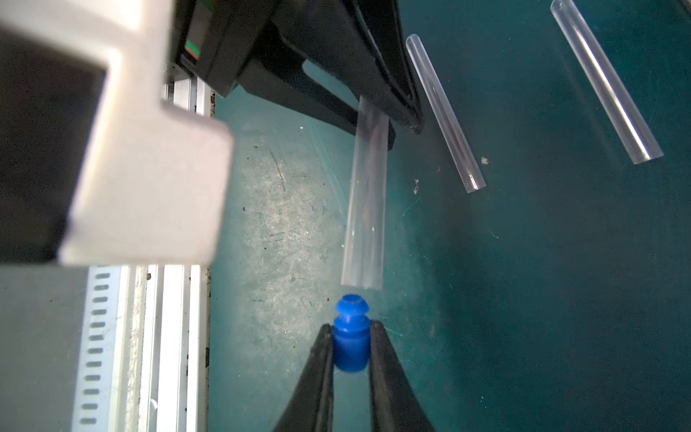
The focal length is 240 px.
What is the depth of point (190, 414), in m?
0.211
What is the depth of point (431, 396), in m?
0.185
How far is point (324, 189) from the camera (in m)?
0.229
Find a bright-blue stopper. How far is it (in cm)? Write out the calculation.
Pixel: (350, 337)
Edge pixels: (333, 332), (369, 334)
Size in pixels = √((369 - 333)² + (334 - 332)²) = 36 px
Real size ≈ 1.3 cm
Depth = focal length × real size / size in pixels = 240 × 1.3 / 36 = 8.7 cm
